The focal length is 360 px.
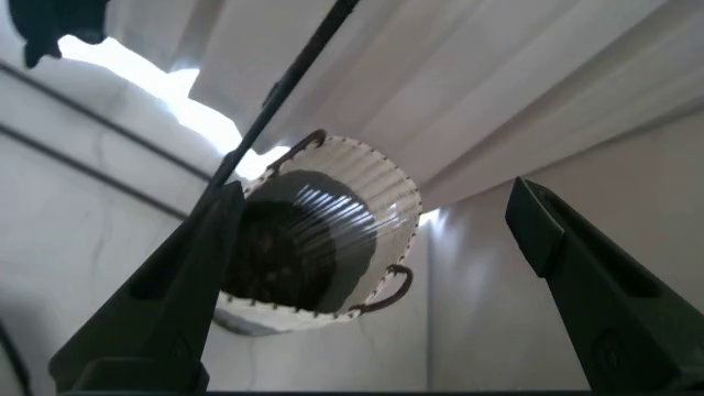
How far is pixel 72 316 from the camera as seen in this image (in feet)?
2.50

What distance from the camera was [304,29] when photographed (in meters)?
0.97

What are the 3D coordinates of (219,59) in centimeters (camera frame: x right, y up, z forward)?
(-40.1, 41.5, 108.3)

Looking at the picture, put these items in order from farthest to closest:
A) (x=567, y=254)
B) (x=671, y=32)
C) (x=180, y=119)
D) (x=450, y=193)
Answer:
(x=450, y=193)
(x=180, y=119)
(x=671, y=32)
(x=567, y=254)

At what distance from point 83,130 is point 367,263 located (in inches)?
31.11

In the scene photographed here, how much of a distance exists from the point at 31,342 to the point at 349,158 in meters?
0.76

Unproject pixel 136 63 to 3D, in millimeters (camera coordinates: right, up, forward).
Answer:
(-615, 382, 1017)

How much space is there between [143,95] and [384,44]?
689mm

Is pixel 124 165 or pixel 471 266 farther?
pixel 471 266

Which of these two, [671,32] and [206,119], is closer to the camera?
[671,32]

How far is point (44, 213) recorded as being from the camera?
0.79 m

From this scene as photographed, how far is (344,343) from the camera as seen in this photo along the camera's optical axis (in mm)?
1104

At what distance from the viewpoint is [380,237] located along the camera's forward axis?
0.89m

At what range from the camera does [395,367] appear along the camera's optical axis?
1.15 m

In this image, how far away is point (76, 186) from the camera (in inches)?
33.22

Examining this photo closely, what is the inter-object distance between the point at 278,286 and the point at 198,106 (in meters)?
0.60

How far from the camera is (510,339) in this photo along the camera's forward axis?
1.03 meters

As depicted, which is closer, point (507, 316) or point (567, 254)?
point (567, 254)

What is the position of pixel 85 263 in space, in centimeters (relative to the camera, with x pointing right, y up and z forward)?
(-60.7, -15.3, 80.5)

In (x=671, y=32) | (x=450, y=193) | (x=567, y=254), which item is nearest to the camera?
(x=567, y=254)

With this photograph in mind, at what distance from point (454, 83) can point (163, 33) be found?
2.821 ft

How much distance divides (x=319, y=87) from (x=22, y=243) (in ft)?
2.68

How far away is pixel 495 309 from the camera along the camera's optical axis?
1.11 m
